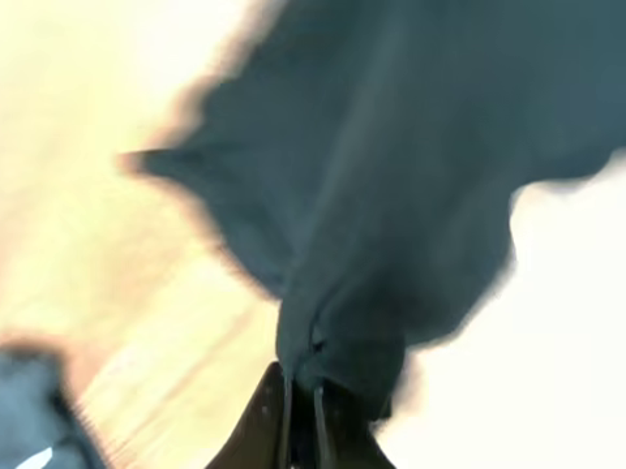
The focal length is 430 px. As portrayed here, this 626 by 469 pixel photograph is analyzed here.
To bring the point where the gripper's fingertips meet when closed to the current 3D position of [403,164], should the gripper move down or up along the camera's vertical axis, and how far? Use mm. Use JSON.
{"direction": "up", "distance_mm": 85}

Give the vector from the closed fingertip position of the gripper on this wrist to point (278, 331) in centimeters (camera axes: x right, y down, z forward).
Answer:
(-2.9, 5.3, 28.4)

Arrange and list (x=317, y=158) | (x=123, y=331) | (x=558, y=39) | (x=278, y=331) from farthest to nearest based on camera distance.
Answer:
1. (x=123, y=331)
2. (x=278, y=331)
3. (x=317, y=158)
4. (x=558, y=39)

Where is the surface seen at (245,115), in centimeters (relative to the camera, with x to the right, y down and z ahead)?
(-5.6, -9.9, 35.0)

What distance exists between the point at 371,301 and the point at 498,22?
0.218m

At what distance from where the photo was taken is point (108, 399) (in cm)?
46.9

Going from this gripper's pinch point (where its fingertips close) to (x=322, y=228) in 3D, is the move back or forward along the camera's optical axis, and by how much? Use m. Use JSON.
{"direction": "forward", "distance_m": 0.244}

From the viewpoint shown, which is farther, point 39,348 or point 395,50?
point 39,348

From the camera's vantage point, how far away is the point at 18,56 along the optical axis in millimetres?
423

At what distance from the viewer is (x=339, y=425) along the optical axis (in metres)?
0.065

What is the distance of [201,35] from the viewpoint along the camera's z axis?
355 millimetres

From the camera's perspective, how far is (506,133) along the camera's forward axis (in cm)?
28.9

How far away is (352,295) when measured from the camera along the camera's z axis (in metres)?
0.346

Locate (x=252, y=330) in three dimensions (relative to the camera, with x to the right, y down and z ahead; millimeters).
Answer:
(-56, 89, 390)

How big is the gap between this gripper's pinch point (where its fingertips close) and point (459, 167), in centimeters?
24.6

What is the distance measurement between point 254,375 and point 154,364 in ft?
0.384

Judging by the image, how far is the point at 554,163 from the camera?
0.285 metres

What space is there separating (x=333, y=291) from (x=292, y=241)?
53mm

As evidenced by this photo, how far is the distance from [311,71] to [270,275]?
0.171 m

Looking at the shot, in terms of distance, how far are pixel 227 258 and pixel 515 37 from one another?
0.280 meters

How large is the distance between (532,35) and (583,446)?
295 millimetres

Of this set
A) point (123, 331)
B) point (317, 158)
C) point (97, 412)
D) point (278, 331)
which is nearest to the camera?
point (317, 158)

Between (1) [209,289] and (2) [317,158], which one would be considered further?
(1) [209,289]

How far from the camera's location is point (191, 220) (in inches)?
15.38

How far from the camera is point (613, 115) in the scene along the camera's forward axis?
0.268m

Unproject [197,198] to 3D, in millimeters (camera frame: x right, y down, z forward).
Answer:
(-104, -32, 381)

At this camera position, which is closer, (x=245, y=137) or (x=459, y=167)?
(x=459, y=167)
